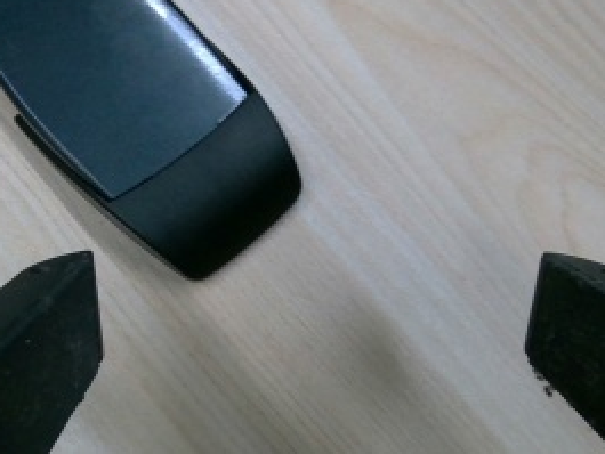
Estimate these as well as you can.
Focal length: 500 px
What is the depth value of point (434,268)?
About 136 mm from the camera.
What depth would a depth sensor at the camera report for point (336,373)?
I'd say 125 mm.
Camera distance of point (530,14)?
Looks like 162 mm.
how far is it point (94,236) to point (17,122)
Close to 34 mm.
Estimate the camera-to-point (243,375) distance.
120 mm from the camera.
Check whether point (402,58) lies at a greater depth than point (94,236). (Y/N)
Y
